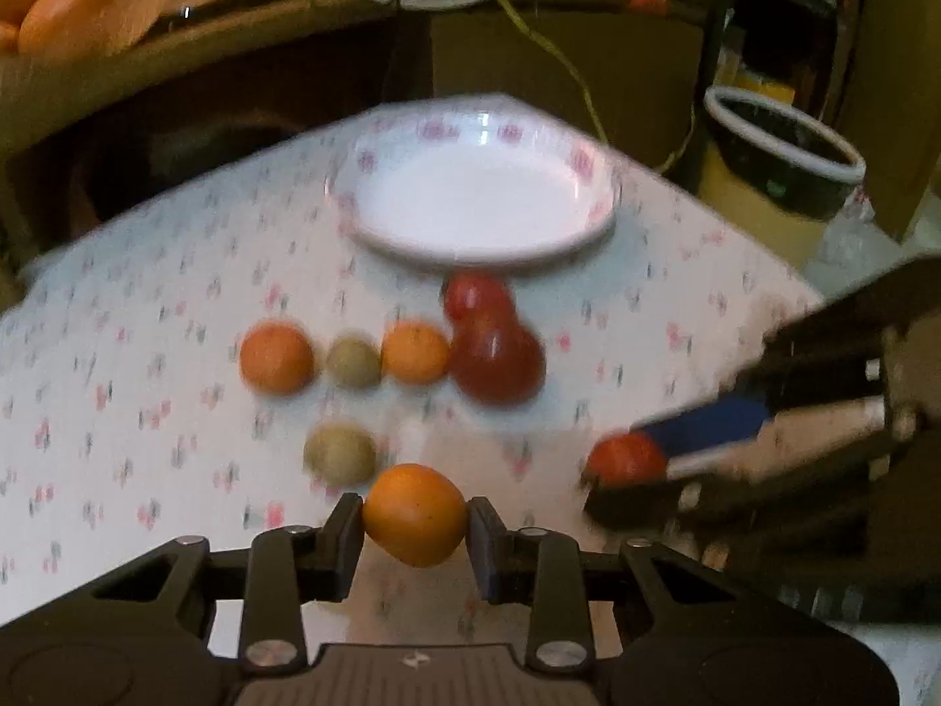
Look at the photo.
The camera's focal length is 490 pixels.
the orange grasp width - 3 cm.
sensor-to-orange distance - 14 cm.
